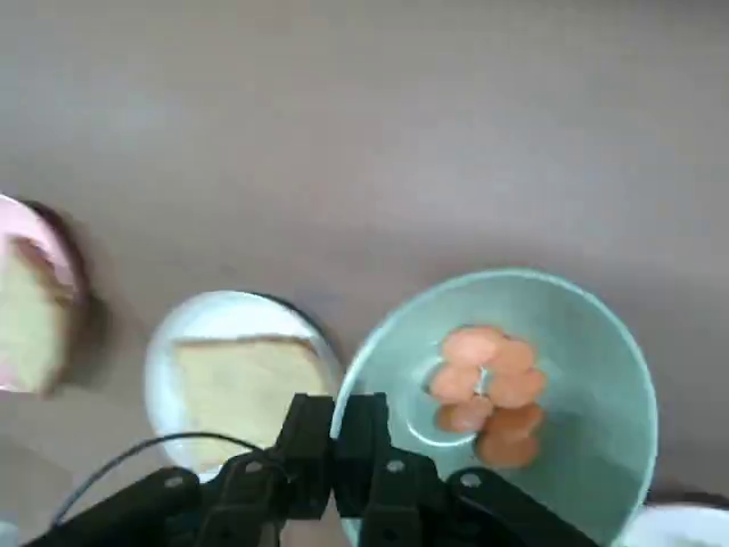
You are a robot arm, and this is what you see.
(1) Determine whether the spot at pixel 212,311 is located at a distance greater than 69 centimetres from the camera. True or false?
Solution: False
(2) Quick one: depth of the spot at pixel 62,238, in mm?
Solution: The spot at pixel 62,238 sits about 438 millimetres away.
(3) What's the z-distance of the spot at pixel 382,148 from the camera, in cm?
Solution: Maybe 33.0 centimetres.
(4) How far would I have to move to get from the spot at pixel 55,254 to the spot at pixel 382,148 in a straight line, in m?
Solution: ~0.319 metres
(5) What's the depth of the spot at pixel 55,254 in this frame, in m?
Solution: 0.405 metres from the camera.
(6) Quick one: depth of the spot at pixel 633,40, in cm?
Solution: It's 27.4 centimetres away.
